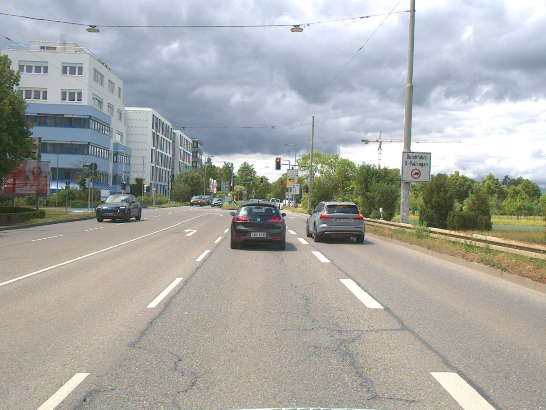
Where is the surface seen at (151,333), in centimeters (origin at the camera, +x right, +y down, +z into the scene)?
(-141, 142, 649)

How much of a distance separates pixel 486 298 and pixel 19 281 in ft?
26.7

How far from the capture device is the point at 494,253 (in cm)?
1371

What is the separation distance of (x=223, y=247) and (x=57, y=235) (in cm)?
914

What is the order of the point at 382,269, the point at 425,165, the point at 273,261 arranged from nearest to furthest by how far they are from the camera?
the point at 382,269 < the point at 273,261 < the point at 425,165

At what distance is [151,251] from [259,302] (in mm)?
8581

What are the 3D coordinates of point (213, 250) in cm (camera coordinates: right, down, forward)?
(-178, 131, 1664)

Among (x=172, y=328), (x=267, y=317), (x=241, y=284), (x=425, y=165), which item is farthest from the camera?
(x=425, y=165)

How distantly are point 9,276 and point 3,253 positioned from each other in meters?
5.04

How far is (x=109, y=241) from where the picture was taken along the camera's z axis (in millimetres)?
19691

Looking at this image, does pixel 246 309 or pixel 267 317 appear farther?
pixel 246 309

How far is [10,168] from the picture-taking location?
1511 inches

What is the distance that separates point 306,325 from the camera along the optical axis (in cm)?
697

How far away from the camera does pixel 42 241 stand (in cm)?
1957

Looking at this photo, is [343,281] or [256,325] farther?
[343,281]

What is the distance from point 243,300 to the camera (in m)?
8.53

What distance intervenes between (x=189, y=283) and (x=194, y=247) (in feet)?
25.3

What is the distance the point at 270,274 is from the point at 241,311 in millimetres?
4032

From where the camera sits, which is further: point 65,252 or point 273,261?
point 65,252

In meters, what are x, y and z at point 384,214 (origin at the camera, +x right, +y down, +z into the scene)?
(5.63, 0.45, 28.04)

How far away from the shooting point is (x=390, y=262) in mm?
14227

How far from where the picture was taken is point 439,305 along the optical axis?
8.35 meters

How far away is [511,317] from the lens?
7.55 meters
